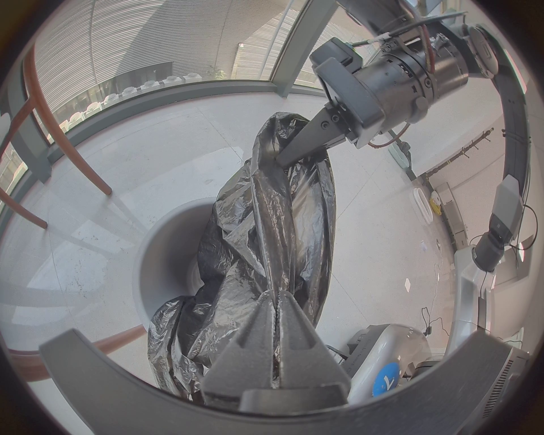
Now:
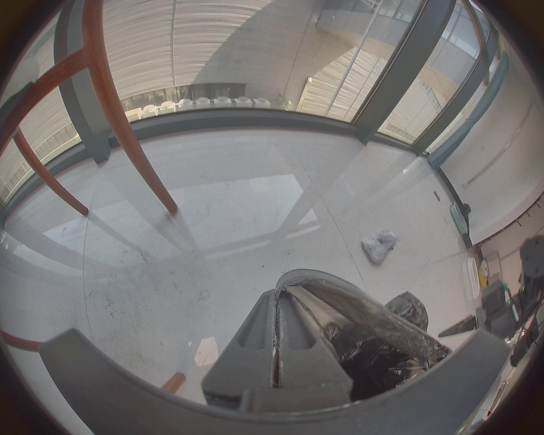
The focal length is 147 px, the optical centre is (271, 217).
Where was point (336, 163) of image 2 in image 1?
[250, 119]
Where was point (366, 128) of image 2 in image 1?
[282, 83]
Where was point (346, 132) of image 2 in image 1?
[263, 90]
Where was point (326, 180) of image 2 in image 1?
[238, 134]
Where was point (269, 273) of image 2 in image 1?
hidden
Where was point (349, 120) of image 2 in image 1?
[266, 78]
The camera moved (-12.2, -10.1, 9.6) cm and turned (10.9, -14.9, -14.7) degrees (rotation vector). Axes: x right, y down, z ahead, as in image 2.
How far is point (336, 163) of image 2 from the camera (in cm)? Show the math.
In image 1: (250, 119)
Lens distortion: too large to triangulate
Depth: about 64.0 cm
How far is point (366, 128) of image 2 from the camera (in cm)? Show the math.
In image 1: (282, 83)
Lens distortion: too large to triangulate
Depth: about 79.2 cm
